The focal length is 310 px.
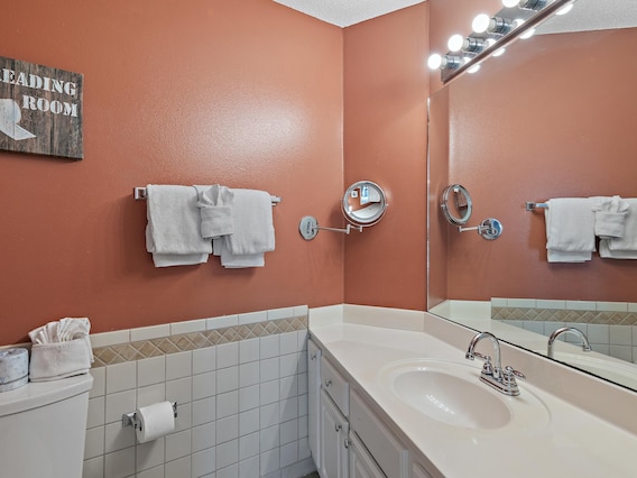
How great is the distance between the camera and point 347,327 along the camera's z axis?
5.99ft

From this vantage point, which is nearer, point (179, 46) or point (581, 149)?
point (581, 149)

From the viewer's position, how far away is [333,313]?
6.15 feet

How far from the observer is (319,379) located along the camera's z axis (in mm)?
1622

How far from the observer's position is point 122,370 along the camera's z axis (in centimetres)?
126

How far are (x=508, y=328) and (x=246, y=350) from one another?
1206 millimetres

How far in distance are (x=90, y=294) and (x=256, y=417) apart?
989 mm

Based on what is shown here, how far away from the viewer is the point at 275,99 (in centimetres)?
168

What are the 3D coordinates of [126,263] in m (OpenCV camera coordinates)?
(-0.82, 0.10, 1.29)

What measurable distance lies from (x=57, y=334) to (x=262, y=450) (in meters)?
1.12

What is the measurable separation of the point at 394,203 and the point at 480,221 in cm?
44

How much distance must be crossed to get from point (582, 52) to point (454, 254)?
3.09 ft

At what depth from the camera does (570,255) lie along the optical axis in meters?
1.21

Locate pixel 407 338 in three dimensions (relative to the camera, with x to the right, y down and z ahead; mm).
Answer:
(457, 514, 1648)

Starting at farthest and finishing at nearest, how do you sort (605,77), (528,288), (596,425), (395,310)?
(395,310) > (528,288) > (605,77) > (596,425)

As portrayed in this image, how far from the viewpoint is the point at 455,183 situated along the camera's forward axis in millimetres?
1670

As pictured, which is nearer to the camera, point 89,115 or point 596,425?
point 596,425

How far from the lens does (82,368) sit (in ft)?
3.61

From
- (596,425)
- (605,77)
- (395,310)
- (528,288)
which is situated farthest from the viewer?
(395,310)

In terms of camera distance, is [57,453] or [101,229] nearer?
[57,453]

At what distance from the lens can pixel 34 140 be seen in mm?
1096

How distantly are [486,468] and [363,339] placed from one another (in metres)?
0.92

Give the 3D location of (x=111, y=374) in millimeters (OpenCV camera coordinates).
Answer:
(-845, 551, 1239)
